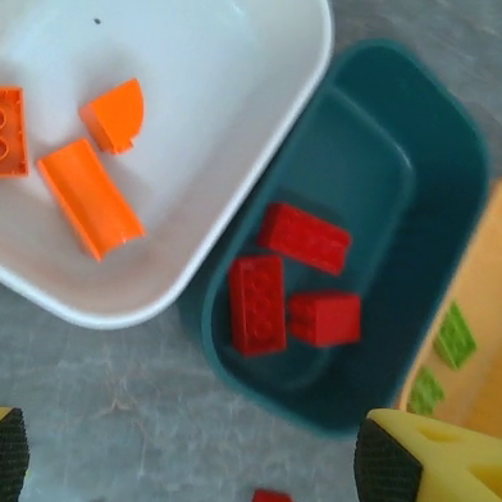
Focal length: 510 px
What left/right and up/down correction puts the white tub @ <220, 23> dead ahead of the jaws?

right: 1.8 cm, up: 6.0 cm

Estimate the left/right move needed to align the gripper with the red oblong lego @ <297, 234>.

right: 7.3 cm

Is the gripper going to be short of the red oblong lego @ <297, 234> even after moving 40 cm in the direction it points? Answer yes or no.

no

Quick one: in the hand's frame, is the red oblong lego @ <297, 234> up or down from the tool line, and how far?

down: 7.3 cm

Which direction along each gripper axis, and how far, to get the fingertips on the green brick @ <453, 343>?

right: 22.4 cm, down: 18.9 cm, forward: 28.2 cm

